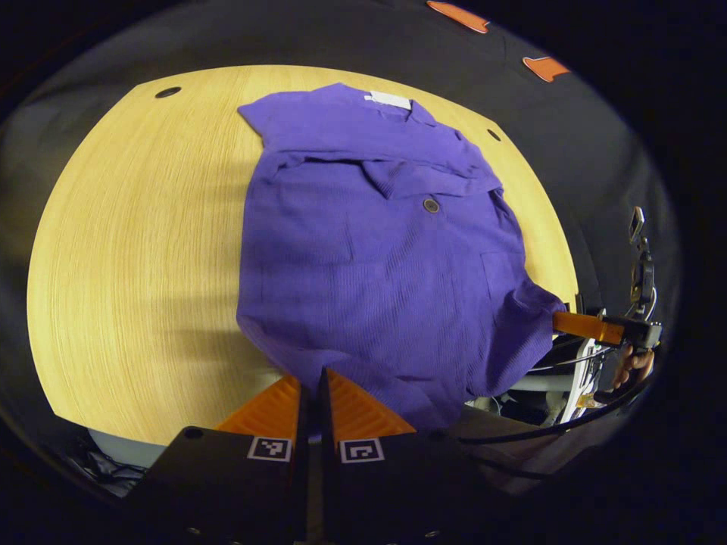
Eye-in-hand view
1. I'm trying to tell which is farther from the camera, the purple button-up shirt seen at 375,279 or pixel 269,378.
purple button-up shirt seen at 375,279
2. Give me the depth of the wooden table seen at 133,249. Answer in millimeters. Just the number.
166
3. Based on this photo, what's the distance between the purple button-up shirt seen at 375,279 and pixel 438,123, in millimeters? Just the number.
452
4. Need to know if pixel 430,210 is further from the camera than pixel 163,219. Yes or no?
Yes.
